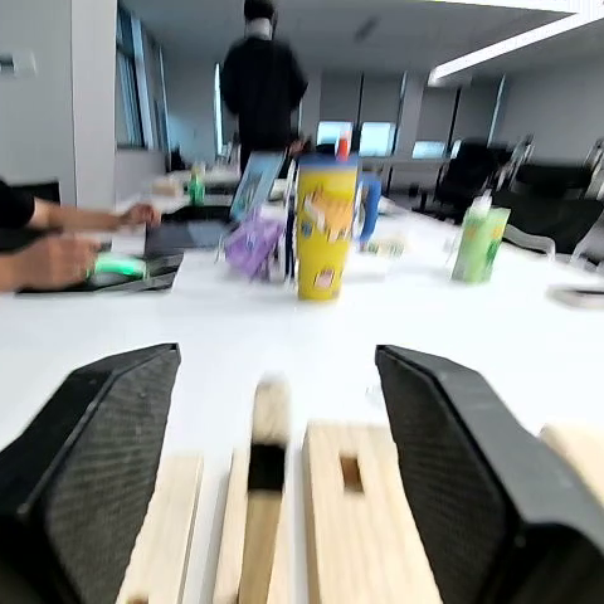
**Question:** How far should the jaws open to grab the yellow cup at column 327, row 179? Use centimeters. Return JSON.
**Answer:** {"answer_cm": 7.8}

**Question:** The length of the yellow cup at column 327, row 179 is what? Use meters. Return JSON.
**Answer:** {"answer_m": 0.199}

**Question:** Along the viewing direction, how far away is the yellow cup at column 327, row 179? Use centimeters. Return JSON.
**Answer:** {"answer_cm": 51.3}

